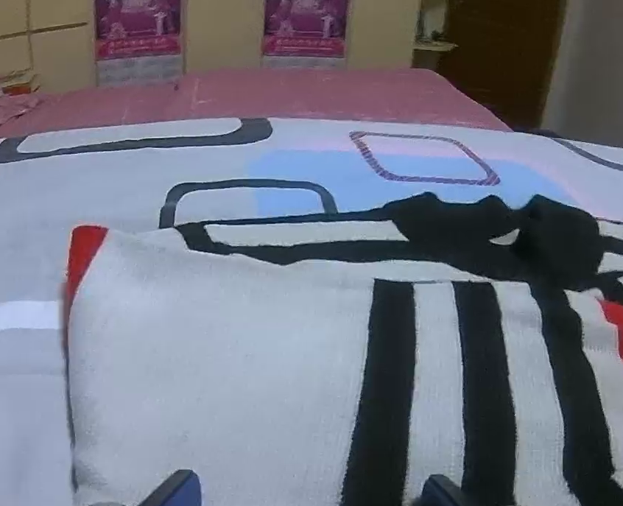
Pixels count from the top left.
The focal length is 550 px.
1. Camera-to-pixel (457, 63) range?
It's roughly 3.13 meters from the lens.
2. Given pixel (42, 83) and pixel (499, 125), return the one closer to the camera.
That would be pixel (499, 125).
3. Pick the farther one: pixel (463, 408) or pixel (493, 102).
Pixel (493, 102), I'd say.
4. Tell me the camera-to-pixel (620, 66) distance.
It's roughly 2.79 meters from the lens.
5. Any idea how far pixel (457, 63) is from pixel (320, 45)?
That's roughly 1.05 meters.
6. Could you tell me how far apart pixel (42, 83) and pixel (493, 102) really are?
Looks like 2.60 meters.
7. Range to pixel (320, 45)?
Its depth is about 2.51 meters.
